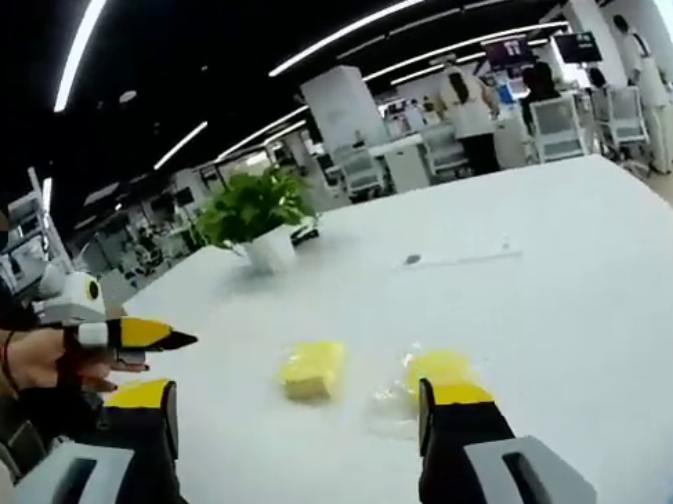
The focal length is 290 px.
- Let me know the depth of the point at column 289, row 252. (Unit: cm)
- 91.4 cm
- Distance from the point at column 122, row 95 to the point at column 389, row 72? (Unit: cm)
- 529.0 cm
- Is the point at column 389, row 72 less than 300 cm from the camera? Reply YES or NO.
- NO
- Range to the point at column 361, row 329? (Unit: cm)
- 48.1 cm
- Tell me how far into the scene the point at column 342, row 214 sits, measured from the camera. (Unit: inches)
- 49.5 in
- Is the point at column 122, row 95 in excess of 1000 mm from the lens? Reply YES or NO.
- YES
